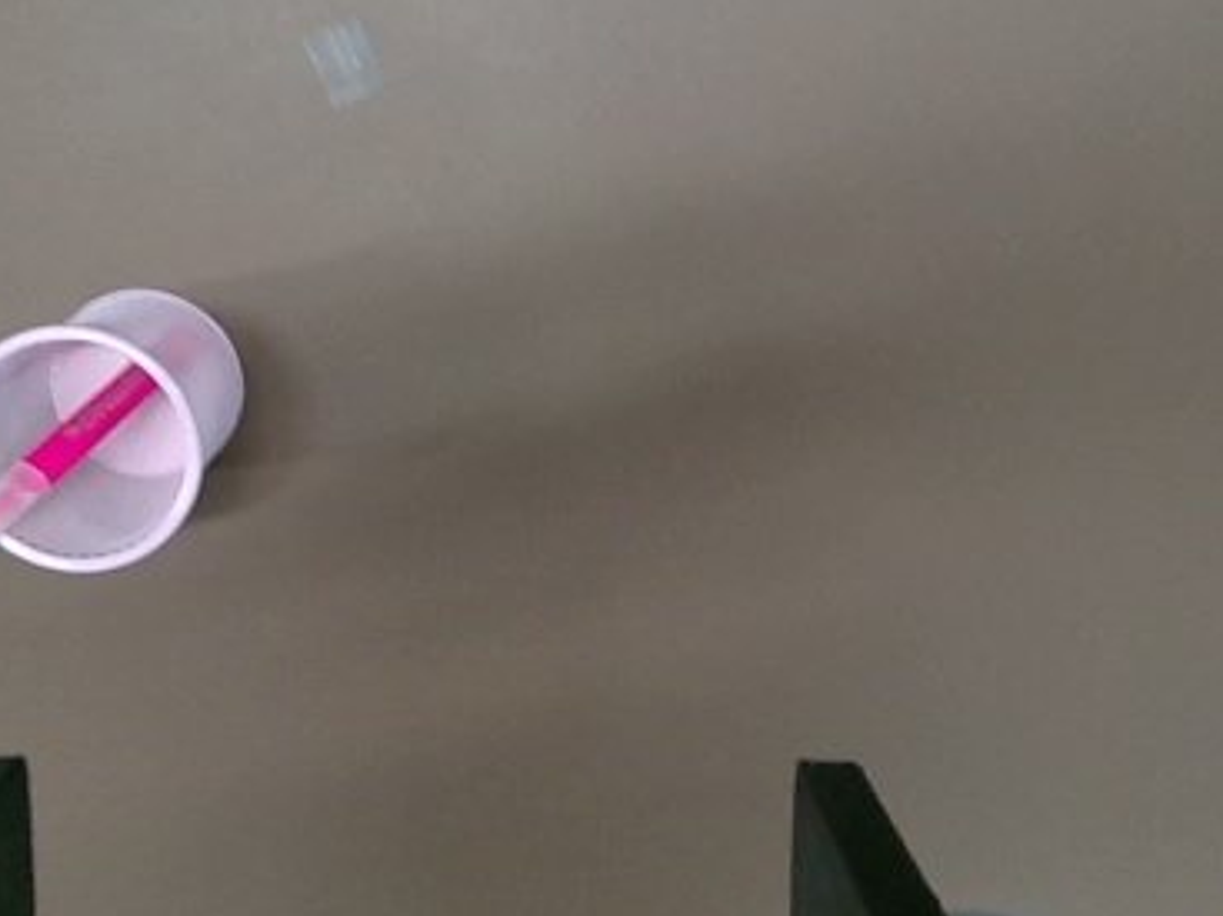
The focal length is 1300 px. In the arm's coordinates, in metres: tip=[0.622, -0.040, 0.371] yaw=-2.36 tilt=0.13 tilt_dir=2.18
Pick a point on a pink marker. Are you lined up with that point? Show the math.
Pink marker: at (131, 388)
Where the gripper would land: (495, 256)
Gap right in the picture ≈ -0.141 m
Gap up in the picture ≈ -0.042 m
Picture right, in the arm's axes = (cos(yaw), sin(yaw)) = (cos(-2.36), sin(-2.36)) = (-0.710, -0.704)
Picture up, in the arm's axes = (-sin(yaw), cos(yaw)) = (0.704, -0.710)
Move = gap right * picture right + gap up * picture up = -0.141 * (-0.710, -0.704) + (-0.042) * (0.704, -0.710) = (0.071, 0.129) m
Target = tip + move = (0.622, -0.040) + (0.071, 0.129) = (0.693, 0.089) m
Length of the move = sqrt(0.071^2 + 0.129^2) = 0.147 m
Lined up (within 0.02 m)? 0.147 >= 0.02, so no
